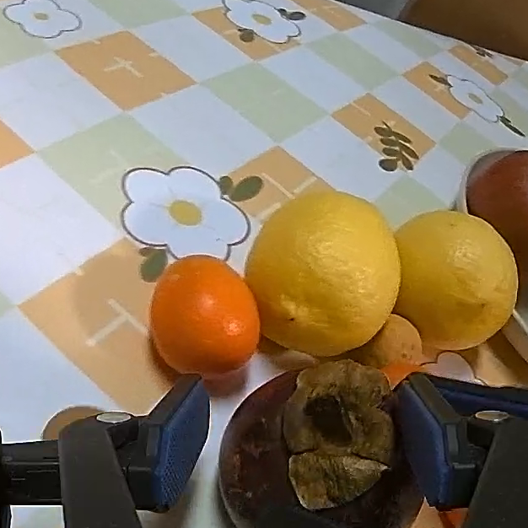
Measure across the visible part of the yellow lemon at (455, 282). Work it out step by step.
Actual size ≈ 5.4 cm
Edges: (455, 349), (457, 213)
Apparent size = √((457 - 455)² + (349 - 213)²) = 136 px
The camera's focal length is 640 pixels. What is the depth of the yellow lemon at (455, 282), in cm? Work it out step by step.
Depth = focal length × actual size / apparent size = 640 × 5.4 / 136 = 25.4 cm
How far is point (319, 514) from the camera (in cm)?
13.4
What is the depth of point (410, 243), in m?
0.24
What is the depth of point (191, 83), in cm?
32.4
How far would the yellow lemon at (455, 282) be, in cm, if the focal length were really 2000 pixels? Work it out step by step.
Depth = focal length × actual size / apparent size = 2000 × 5.4 / 136 = 79.4 cm
